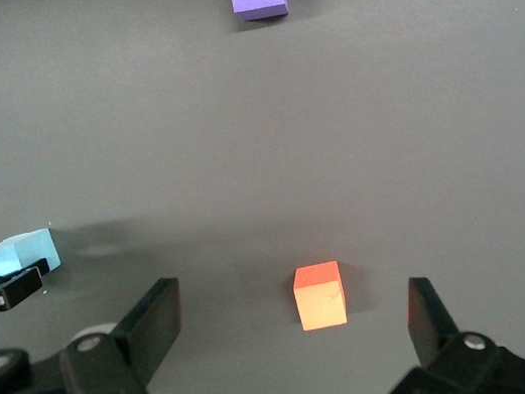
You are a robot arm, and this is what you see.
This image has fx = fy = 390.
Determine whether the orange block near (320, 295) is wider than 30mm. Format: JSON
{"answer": true}
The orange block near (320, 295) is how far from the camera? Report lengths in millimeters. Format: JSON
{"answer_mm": 522}
